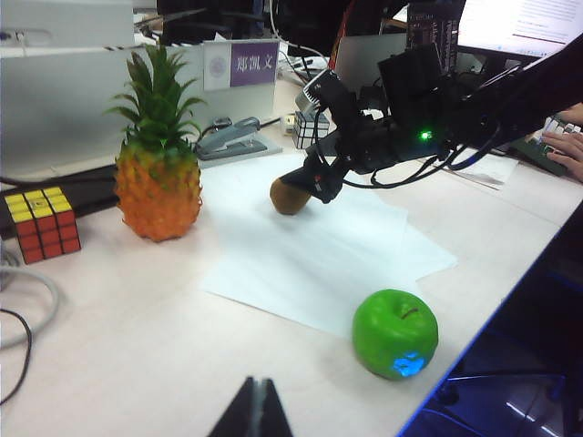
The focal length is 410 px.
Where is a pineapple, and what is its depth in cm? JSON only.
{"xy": [157, 182], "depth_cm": 46.8}
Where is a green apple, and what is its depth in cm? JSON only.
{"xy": [393, 332], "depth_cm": 36.3}
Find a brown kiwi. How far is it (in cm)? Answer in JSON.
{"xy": [287, 197], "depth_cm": 58.4}
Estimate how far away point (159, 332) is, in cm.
40.5
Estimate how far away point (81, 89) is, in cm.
61.5
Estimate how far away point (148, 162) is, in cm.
45.9
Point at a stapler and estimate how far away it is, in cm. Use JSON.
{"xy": [232, 137], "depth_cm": 73.0}
